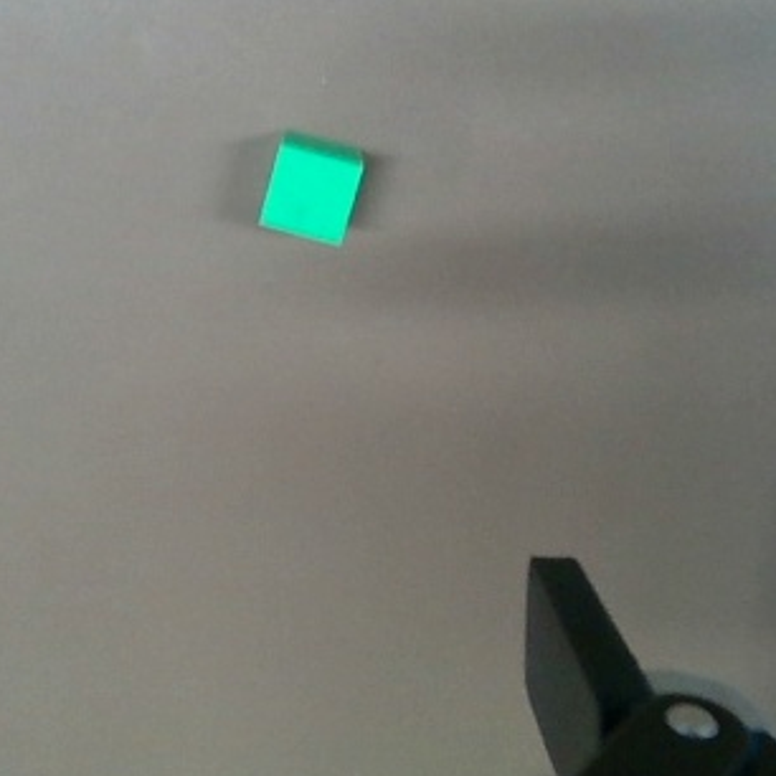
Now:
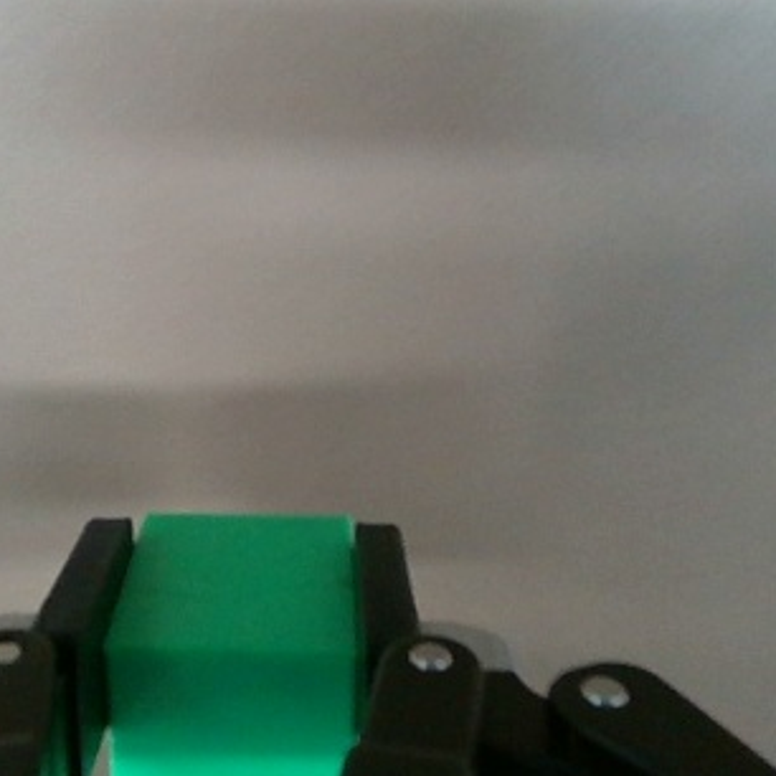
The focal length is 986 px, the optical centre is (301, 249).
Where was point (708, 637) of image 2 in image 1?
[642, 132]
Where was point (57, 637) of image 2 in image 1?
on the gripper
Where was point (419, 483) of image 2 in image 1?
[467, 44]
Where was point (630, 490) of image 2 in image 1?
[585, 43]
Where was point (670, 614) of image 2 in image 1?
[617, 118]
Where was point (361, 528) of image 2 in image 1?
on the gripper
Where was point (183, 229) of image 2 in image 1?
out of view
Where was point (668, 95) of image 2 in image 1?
out of view
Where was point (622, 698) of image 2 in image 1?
on the gripper
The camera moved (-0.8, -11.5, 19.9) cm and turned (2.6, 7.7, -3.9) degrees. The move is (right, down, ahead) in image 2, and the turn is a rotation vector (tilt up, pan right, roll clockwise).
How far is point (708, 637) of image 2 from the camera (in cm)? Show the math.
Same point in image 1: (642, 132)
Lens distortion: small
Without the rotation = (642, 132) rotated by (-2.6, -7.7, 3.9) degrees = (504, 199)
Disparity in y = 199 - 637 = -438 px
Pixels from centre = 199 - 249 = -50 px
Depth = (focal length * move down - pixels from centre * move ahead) / disparity = (986 * (-11.5) - (-50) * 19.9) / (-438) = (-11339 - (-995)) / (-438) = -10344 / (-438) = 23.6 cm
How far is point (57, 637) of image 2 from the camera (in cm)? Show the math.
Same point in image 1: it moves with the camera, so can't triangulate
Depth by eye ≈ 12.4 cm
